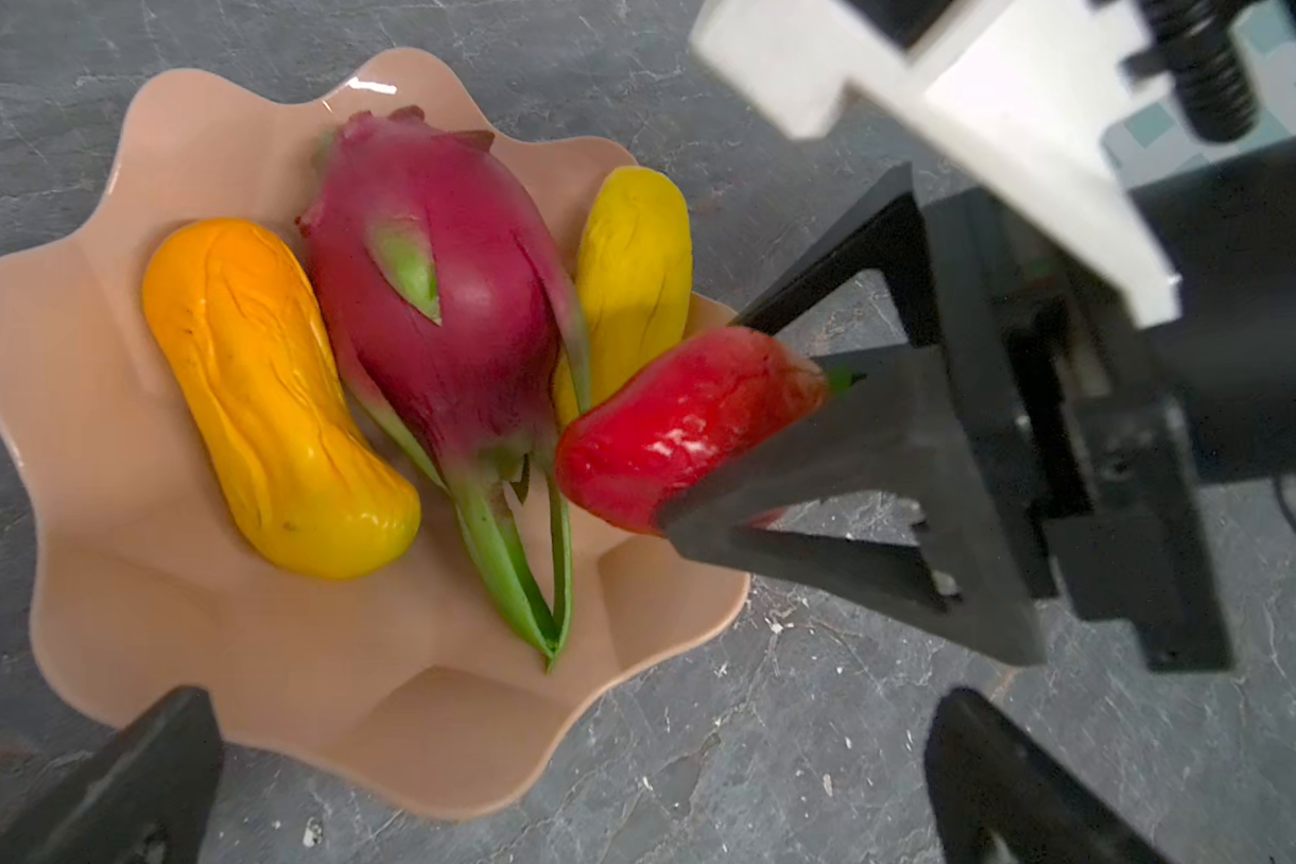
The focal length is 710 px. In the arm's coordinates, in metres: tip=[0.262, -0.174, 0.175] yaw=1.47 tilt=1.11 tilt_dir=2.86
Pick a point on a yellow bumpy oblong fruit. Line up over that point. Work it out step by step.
Yellow bumpy oblong fruit: pixel (636, 252)
Where the gripper would land: (412, 798)
Gap right in the image ≈ 0.064 m
Gap up in the image ≈ 0.168 m
Image right, in the arm's axes = (cos(yaw), sin(yaw)) = (cos(1.47), sin(1.47)) = (0.101, 0.995)
Image up, in the arm's axes = (-sin(yaw), cos(yaw)) = (-0.995, 0.101)
Move = gap right × image right + gap up × image up = 0.064 × (0.101, 0.995) + 0.168 × (-0.995, 0.101) = (-0.161, 0.081) m
New position = tip + move = (0.262, -0.174) + (-0.161, 0.081) = (0.101, -0.093) m
Distance to move = √((-0.161)² + 0.081²) = 0.180 m
Lined up before moving (within 0.02 m)? 0.180 ≥ 0.02, so no
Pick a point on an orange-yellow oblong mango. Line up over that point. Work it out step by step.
Orange-yellow oblong mango: pixel (264, 397)
Where the gripper would land: (412, 798)
Gap right in the image ≈ -0.055 m
Gap up in the image ≈ 0.096 m
Image right, in the arm's axes = (cos(yaw), sin(yaw)) = (cos(1.47), sin(1.47)) = (0.101, 0.995)
Image up, in the arm's axes = (-sin(yaw), cos(yaw)) = (-0.995, 0.101)
Move = gap right × image right + gap up × image up = -0.055 × (0.101, 0.995) + 0.096 × (-0.995, 0.101) = (-0.101, -0.045) m
New position = tip + move = (0.262, -0.174) + (-0.101, -0.045) = (0.161, -0.219) m
Distance to move = √((-0.101)² + (-0.045)²) = 0.111 m
Lined up before moving (within 0.02 m)? 0.111 ≥ 0.02, so no
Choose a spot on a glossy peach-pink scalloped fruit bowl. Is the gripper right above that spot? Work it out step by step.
Glossy peach-pink scalloped fruit bowl: pixel (108, 549)
Where the gripper would land: (412, 798)
Gap right in the image ≈ -0.085 m
Gap up in the image ≈ 0.054 m
Image right, in the arm's axes = (cos(yaw), sin(yaw)) = (cos(1.47), sin(1.47)) = (0.101, 0.995)
Image up, in the arm's axes = (-sin(yaw), cos(yaw)) = (-0.995, 0.101)
Move = gap right × image right + gap up × image up = -0.085 × (0.101, 0.995) + 0.054 × (-0.995, 0.101) = (-0.062, -0.079) m
New position = tip + move = (0.262, -0.174) + (-0.062, -0.079) = (0.200, -0.253) m
Distance to move = √((-0.062)² + (-0.079)²) = 0.100 m
Lined up (within 0.02 m)? 0.100 ≥ 0.02, so no
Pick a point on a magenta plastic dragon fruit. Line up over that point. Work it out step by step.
Magenta plastic dragon fruit: pixel (443, 298)
Where the gripper would land: (412, 798)
Gap right in the image ≈ -0.009 m (measured in the arm's xy plane; from this camera angle, the point appears right of the landing spot)
Gap up in the image ≈ 0.126 m
Image right, in the arm's axes = (cos(yaw), sin(yaw)) = (cos(1.47), sin(1.47)) = (0.101, 0.995)
Image up, in the arm's axes = (-sin(yaw), cos(yaw)) = (-0.995, 0.101)
Move = gap right × image right + gap up × image up = -0.009 × (0.101, 0.995) + 0.126 × (-0.995, 0.101) = (-0.126, 0.004) m
New position = tip + move = (0.262, -0.174) + (-0.126, 0.004) = (0.136, -0.170) m
Distance to move = √((-0.126)² + 0.004²) = 0.126 m
Lined up before moving (within 0.02 m)? 0.126 ≥ 0.02, so no
